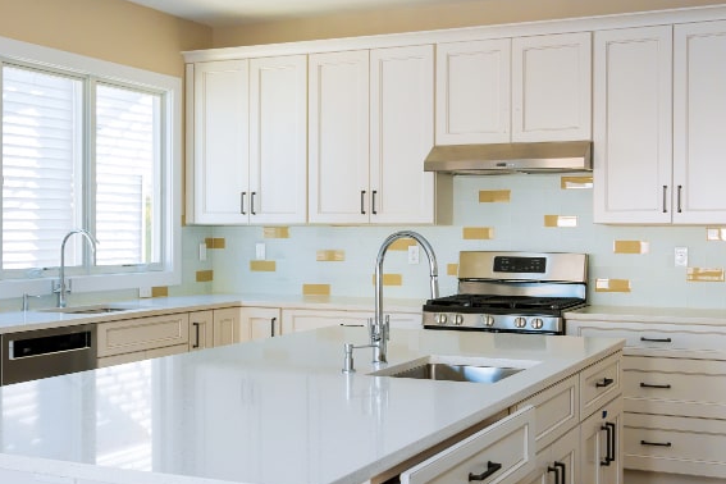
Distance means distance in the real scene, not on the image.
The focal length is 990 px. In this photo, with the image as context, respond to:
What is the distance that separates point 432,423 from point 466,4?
4.00 meters

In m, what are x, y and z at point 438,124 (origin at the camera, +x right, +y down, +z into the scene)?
(0.41, -0.63, 5.31)

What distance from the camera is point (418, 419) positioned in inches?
79.2

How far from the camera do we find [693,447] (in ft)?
14.9

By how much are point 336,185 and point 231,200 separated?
0.69 metres

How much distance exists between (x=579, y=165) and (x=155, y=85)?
250 centimetres

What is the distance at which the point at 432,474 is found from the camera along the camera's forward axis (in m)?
1.79

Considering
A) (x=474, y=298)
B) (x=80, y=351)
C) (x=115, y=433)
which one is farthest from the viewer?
(x=474, y=298)

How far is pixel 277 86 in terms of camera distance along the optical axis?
5742 mm

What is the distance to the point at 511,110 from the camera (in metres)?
5.14

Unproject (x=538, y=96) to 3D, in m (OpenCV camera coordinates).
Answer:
(0.90, -0.74, 5.08)

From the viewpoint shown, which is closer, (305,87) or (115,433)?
(115,433)

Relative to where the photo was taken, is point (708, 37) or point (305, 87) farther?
point (305, 87)

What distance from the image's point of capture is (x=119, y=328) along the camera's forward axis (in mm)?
4681

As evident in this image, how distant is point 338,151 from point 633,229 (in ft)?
5.48

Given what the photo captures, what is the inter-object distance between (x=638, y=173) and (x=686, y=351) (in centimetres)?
92

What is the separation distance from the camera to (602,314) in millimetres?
4734

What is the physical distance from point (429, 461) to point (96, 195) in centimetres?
397

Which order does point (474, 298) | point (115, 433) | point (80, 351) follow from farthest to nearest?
point (474, 298), point (80, 351), point (115, 433)

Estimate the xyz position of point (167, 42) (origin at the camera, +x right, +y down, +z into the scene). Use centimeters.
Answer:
(-115, -117, 588)

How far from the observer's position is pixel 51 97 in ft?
16.7

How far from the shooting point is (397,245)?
5773mm
